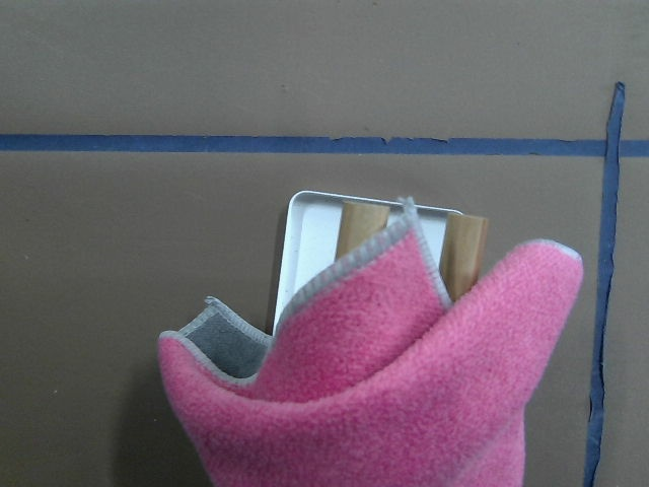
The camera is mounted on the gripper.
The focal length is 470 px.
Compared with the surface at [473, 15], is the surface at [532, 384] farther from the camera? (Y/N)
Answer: N
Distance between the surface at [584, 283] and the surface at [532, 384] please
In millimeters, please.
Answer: about 184 mm
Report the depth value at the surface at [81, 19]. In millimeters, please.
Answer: about 277 mm
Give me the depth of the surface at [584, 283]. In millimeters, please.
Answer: about 286 mm
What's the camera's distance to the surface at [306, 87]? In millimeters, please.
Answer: about 278 mm
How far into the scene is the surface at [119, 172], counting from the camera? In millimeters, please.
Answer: about 285 mm
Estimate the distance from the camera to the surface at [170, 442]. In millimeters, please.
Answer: about 299 mm
